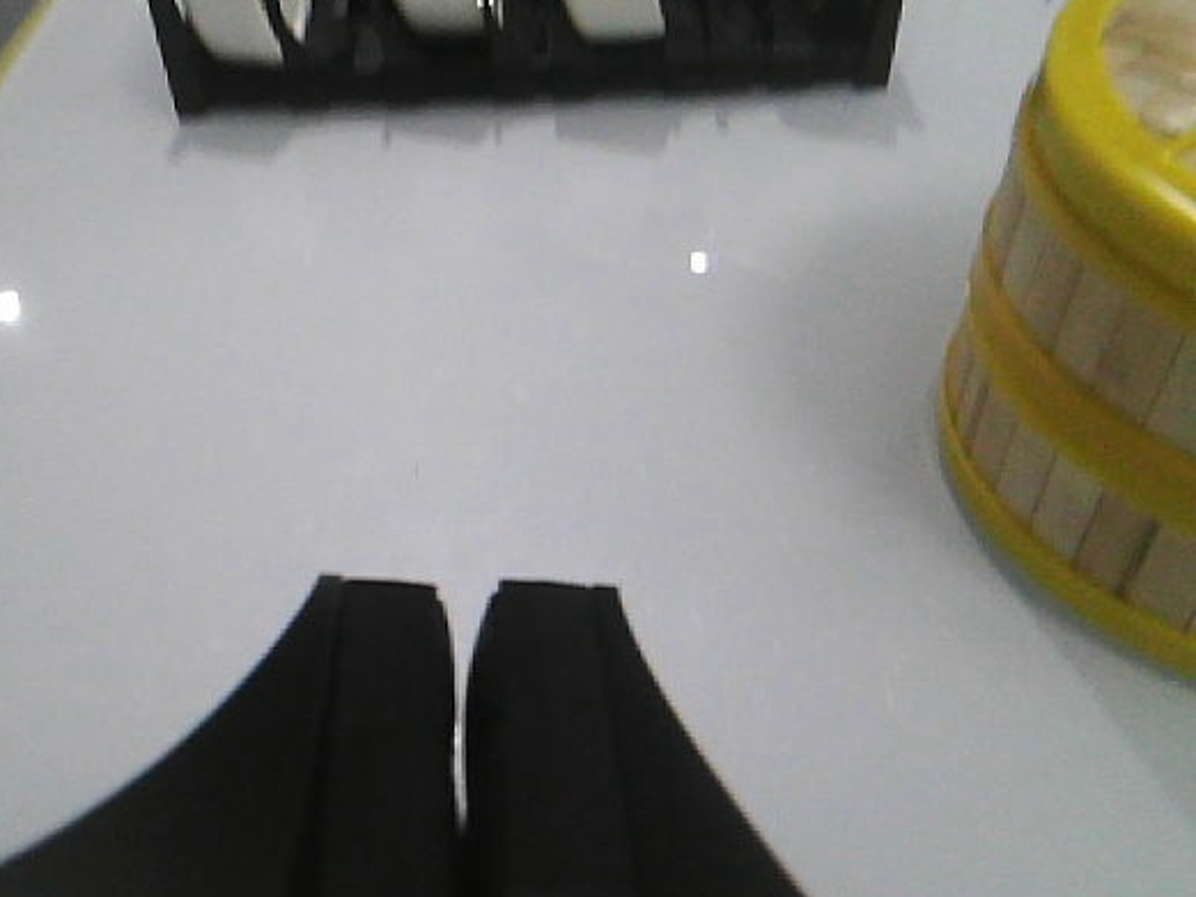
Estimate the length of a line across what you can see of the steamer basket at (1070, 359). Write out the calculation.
Real size ~ 19.2 cm
Edge pixels: (1068, 5), (1068, 602)
Size in the image = 602 - 5 = 597 px
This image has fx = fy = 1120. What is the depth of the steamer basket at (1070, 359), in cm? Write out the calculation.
Depth = focal length * real size / size in the image = 1120 * 19.2 / 597 = 36.0 cm
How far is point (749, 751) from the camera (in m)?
0.346
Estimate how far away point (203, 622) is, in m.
0.396
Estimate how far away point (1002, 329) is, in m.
0.373
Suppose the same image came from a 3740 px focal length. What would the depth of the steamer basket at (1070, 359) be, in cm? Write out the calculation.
Depth = focal length * real size / size in the image = 3740 * 19.2 / 597 = 120.3 cm
